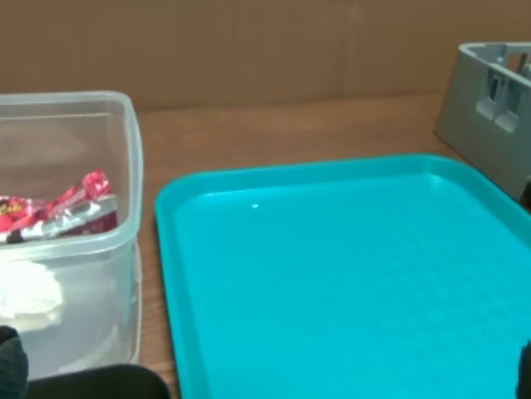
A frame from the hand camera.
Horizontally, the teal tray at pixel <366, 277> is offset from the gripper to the right.
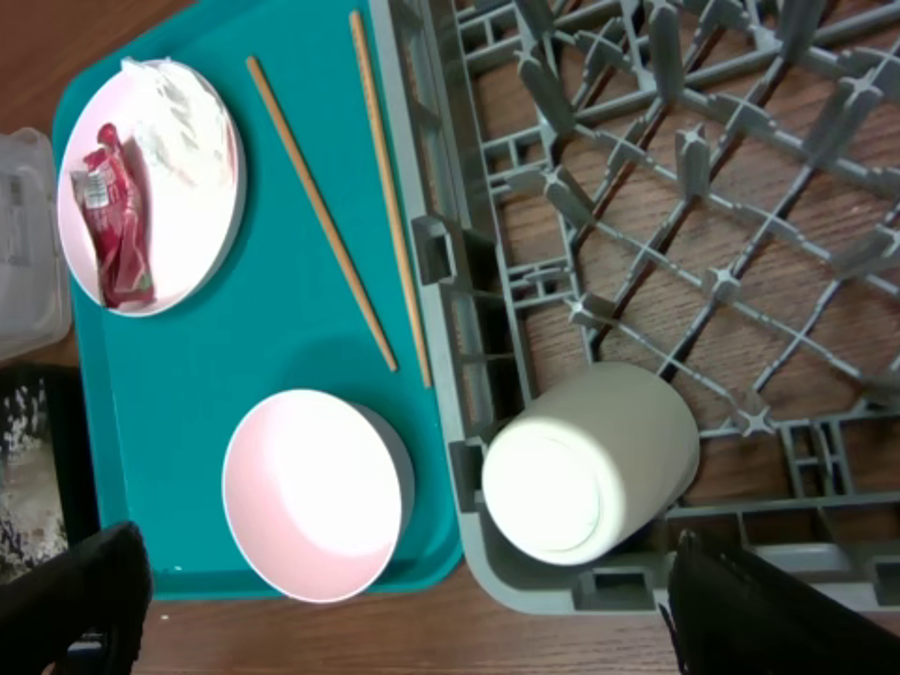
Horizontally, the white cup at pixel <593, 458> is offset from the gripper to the right.
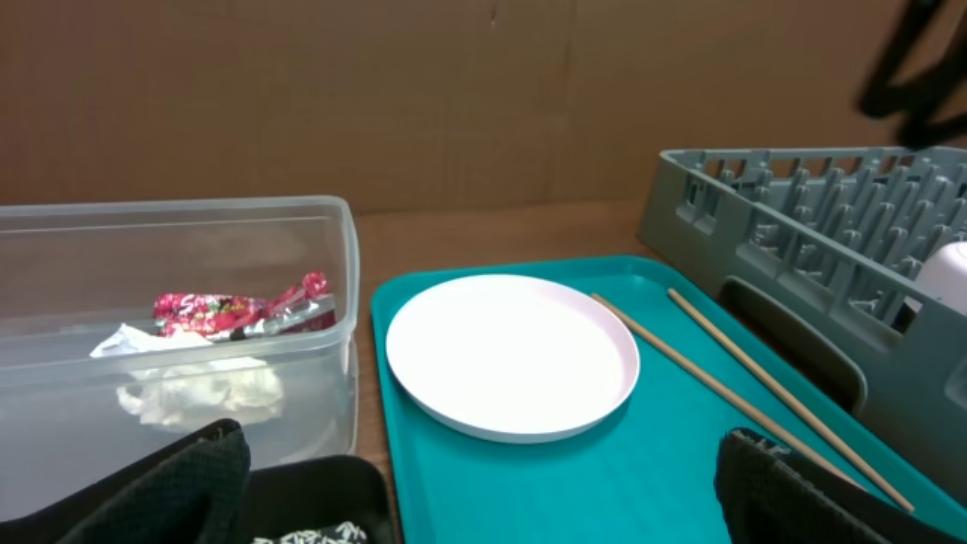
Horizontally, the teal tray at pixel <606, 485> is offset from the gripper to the right.
